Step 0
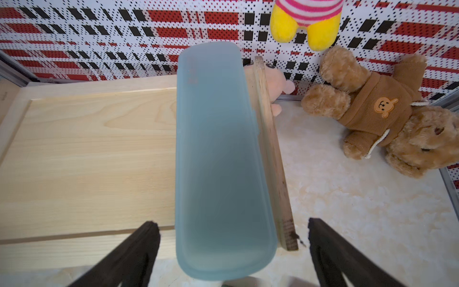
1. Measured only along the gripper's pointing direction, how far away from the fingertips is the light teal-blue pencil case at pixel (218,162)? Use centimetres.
6.3 centimeters.
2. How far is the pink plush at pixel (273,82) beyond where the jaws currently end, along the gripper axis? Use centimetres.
I'd say 32.2 centimeters.
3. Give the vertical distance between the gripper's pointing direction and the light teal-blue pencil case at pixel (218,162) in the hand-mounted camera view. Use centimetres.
Move 0.5 centimeters up.
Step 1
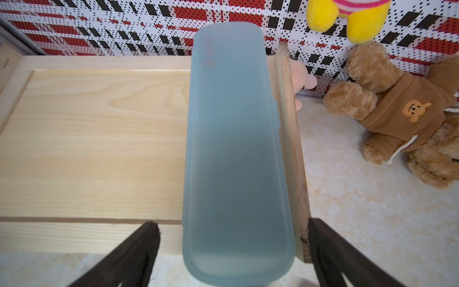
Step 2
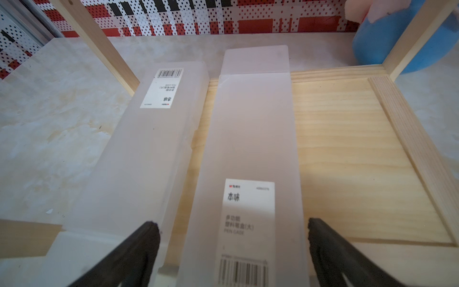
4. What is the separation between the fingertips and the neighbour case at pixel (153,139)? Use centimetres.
Looks like 10.2 centimeters.
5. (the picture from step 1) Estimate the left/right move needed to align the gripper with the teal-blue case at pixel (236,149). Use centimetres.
Best guess: 0.4 centimeters to the right.
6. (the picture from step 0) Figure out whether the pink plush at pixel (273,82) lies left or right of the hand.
Right, I think.
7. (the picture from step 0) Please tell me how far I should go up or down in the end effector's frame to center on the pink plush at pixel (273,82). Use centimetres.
Target offset 3.6 centimeters up.
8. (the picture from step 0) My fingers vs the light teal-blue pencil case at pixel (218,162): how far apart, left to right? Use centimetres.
It comes to 1.2 centimeters to the left.
